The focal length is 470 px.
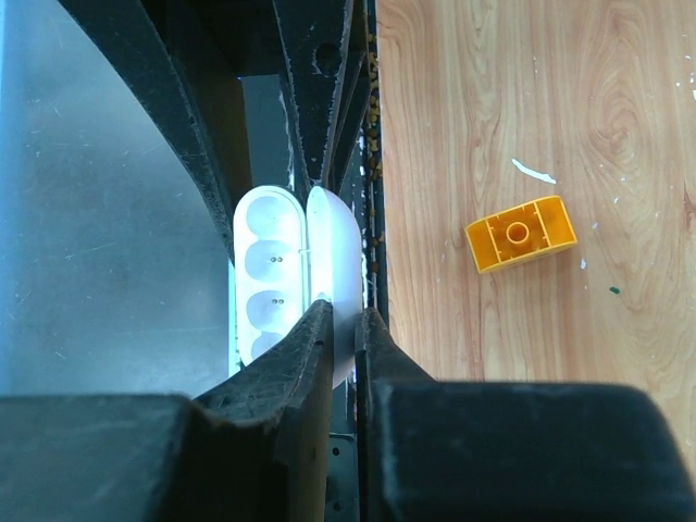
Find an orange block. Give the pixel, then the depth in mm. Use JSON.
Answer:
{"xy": [520, 231], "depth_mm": 286}

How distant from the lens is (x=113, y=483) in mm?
31

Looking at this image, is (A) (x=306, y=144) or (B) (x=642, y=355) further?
(B) (x=642, y=355)

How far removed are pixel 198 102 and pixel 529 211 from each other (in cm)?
21.5

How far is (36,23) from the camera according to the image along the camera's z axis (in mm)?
550

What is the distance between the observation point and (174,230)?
44.1 centimetres

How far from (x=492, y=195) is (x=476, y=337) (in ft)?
0.333

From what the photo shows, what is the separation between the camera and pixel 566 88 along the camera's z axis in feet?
1.032

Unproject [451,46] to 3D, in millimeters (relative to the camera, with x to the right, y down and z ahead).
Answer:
(79, -163, 350)

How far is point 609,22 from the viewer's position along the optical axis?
30.7 cm

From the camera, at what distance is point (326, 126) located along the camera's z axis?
0.449 ft

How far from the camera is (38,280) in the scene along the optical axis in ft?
1.676

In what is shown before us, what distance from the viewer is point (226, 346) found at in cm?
40.7

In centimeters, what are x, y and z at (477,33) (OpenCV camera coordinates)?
(9.7, -17.0, 34.3)

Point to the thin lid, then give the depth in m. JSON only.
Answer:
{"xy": [335, 250], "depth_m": 0.145}

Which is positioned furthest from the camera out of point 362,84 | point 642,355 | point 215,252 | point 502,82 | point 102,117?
point 102,117

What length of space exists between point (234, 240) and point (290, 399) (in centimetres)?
9.5

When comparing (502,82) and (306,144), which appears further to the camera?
(502,82)

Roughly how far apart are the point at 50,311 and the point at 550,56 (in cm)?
52.8
